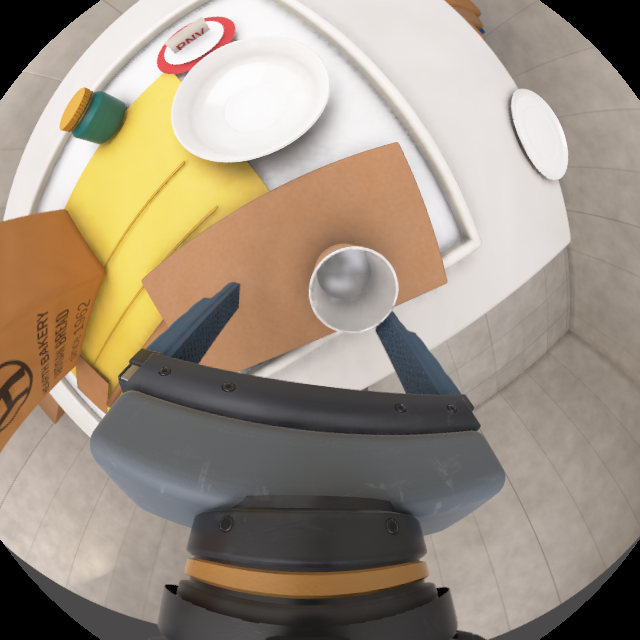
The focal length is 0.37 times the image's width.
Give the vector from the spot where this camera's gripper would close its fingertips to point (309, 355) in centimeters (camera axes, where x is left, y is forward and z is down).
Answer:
(0.7, 14.1, 6.5)

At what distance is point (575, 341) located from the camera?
1.11 m

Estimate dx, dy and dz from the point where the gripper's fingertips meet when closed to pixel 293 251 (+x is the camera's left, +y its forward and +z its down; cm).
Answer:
(2.0, 3.4, -6.2)

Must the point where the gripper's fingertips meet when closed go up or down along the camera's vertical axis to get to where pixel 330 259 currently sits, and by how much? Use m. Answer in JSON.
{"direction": "up", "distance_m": 0.052}

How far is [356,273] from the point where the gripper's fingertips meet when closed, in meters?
0.07

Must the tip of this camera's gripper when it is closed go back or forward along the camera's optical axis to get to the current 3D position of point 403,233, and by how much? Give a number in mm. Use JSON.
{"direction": "forward", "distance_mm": 27}

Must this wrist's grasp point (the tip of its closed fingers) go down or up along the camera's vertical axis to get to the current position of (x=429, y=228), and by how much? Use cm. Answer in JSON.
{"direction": "up", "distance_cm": 9.3}

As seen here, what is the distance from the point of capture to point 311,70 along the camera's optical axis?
0.487 ft

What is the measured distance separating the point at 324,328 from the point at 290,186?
0.17m

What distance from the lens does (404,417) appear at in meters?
0.07

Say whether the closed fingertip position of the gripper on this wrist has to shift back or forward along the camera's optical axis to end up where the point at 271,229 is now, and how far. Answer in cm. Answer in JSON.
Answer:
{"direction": "forward", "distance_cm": 2.3}

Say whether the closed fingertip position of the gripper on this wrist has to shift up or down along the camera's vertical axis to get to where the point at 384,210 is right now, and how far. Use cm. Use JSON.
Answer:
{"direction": "up", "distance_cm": 10.6}

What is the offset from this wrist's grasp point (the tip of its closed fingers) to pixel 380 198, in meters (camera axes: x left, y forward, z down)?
(-0.073, 0.012, -0.118)

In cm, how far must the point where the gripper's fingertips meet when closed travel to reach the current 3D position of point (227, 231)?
12.8

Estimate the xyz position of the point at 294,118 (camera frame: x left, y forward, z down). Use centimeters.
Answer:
(2.8, 19.0, -22.3)

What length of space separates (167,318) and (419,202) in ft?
1.13

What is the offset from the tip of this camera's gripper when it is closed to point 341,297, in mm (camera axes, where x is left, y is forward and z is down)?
(-32, 47, -13)

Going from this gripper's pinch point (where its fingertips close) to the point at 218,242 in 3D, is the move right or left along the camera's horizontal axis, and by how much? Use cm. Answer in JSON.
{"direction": "left", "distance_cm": 10.4}

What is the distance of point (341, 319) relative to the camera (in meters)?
0.21

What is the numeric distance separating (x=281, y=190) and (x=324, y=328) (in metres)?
0.17
